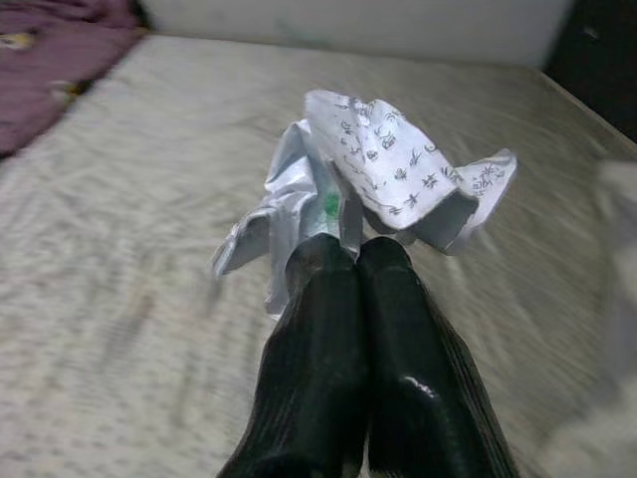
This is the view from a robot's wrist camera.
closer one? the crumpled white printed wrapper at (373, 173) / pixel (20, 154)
crumpled white printed wrapper at (373, 173)
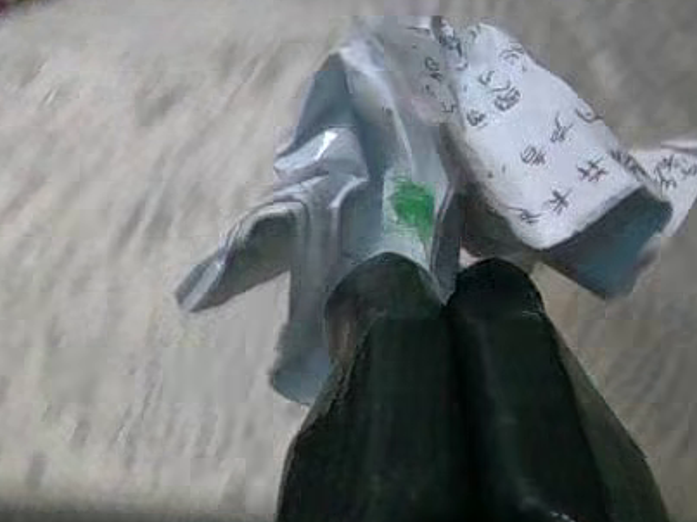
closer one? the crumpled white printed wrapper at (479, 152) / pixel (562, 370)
pixel (562, 370)
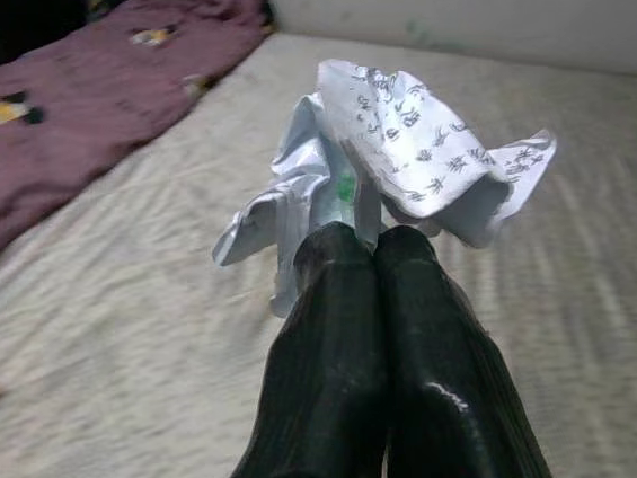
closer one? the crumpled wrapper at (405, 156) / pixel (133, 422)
crumpled wrapper at (405, 156)
